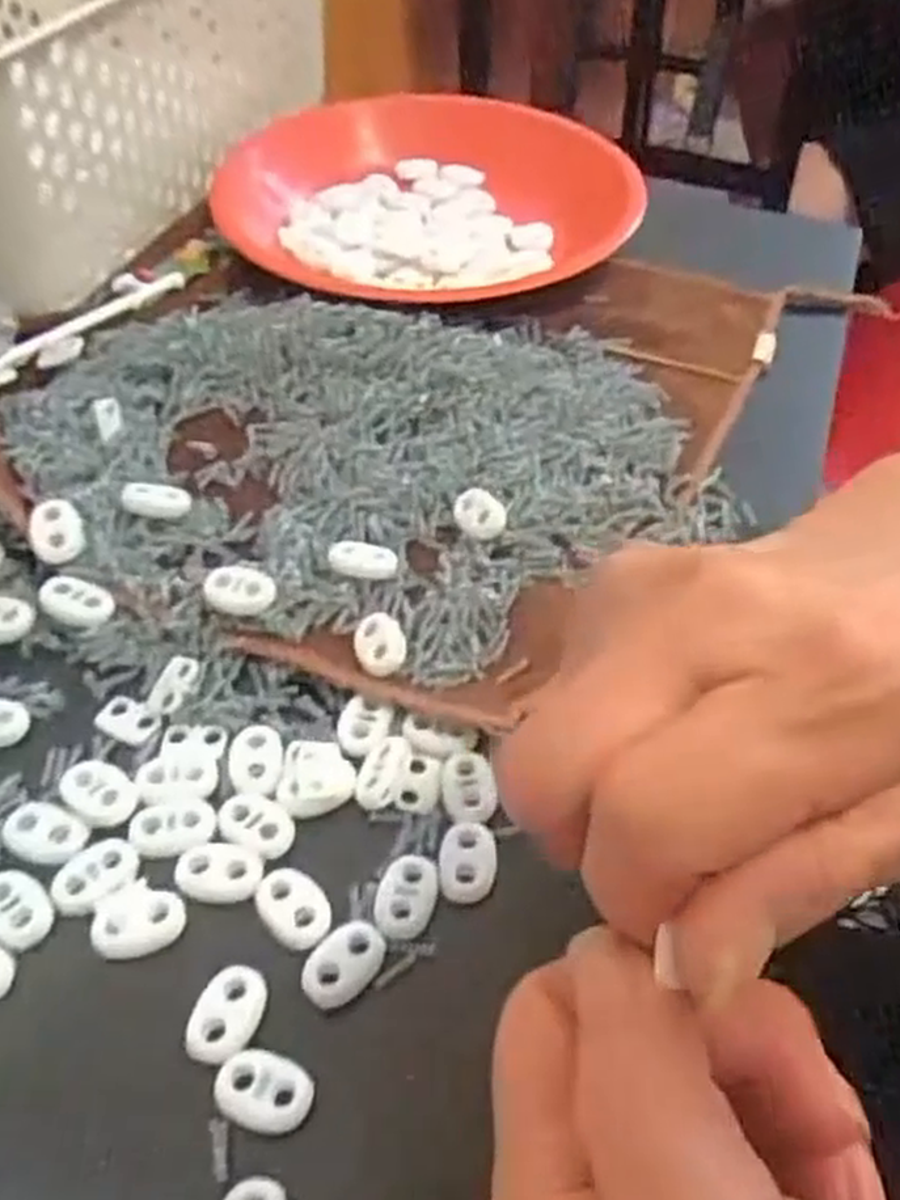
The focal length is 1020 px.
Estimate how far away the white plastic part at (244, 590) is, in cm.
32.4
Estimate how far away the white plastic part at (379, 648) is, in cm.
31.8
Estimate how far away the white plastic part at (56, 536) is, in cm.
33.6
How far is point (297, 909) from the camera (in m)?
0.262
